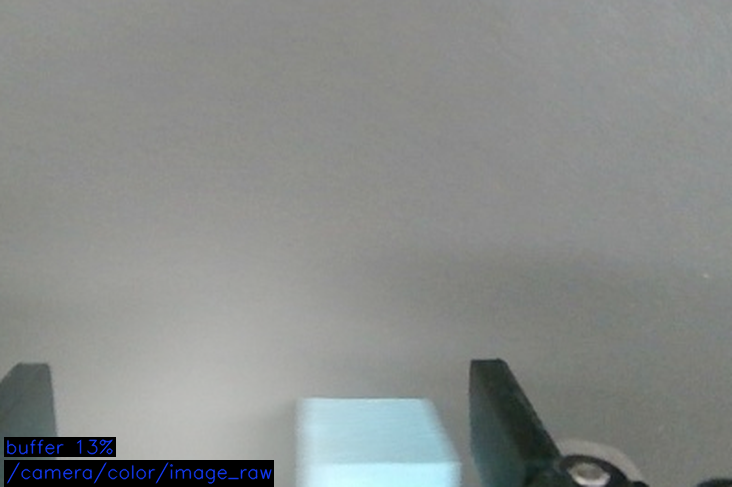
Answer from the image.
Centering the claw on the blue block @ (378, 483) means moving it 4 centimeters to the right and 9 centimeters down.
